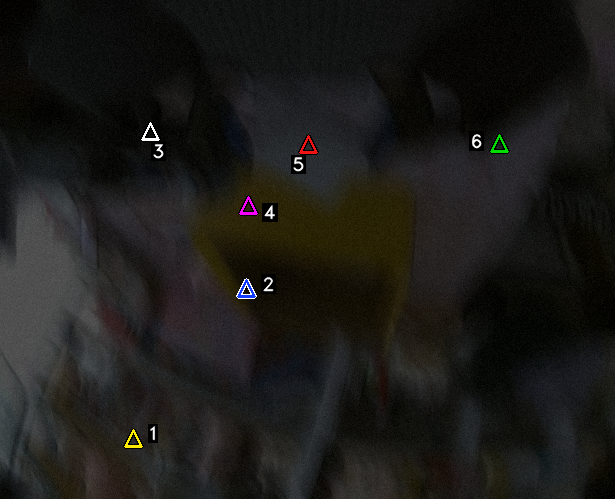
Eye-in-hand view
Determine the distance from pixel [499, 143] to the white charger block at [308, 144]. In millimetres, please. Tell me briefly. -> Straight line: 227 millimeters.
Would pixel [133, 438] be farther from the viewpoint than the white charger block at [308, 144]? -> yes
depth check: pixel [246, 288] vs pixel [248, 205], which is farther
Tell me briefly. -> pixel [246, 288]
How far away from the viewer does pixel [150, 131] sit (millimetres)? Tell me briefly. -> About 79 millimeters.
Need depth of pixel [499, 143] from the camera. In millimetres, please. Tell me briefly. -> About 232 millimeters.
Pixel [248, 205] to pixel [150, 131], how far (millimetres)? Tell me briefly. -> About 245 millimeters.
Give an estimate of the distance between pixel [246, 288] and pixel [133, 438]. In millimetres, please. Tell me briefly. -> Close to 682 millimeters.
